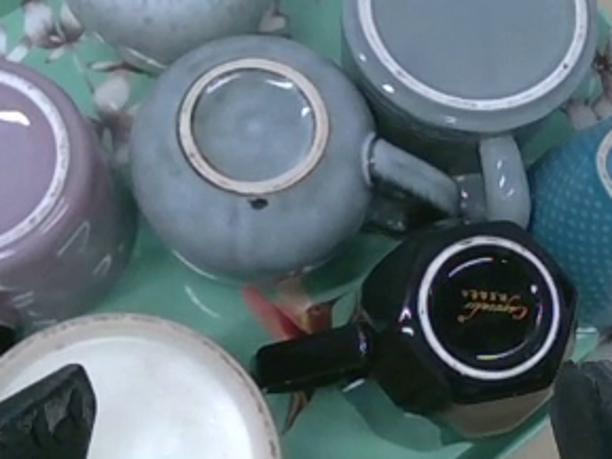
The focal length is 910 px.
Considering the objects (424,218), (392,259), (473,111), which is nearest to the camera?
(392,259)

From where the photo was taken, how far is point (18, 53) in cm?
43.1

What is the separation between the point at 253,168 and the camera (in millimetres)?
327

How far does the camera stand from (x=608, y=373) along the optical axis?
0.452 ft

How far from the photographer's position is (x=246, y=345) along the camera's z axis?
395 millimetres

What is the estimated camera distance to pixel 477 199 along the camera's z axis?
1.181ft

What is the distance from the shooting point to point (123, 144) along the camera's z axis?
418 millimetres

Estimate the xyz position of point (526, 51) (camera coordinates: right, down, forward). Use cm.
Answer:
(8.5, -6.9, 34.6)

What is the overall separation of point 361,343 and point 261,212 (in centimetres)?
5.8

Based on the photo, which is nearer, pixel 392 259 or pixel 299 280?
pixel 392 259

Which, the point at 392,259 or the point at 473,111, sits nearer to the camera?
the point at 392,259

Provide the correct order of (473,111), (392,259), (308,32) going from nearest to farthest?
(392,259), (473,111), (308,32)

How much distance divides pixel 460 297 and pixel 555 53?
11.4cm

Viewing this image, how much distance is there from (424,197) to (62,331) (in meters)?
0.14

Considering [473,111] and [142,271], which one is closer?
[473,111]

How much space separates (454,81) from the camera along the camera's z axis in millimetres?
341

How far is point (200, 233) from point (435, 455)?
14.3 cm

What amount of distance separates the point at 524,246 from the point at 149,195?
5.38 inches

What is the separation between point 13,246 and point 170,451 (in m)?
0.09

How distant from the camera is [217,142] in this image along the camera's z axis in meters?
0.33

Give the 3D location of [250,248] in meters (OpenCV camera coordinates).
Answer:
(-0.019, 0.007, 0.334)

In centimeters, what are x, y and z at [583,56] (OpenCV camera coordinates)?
(10.8, -6.8, 34.6)

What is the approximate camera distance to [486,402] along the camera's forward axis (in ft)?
0.94
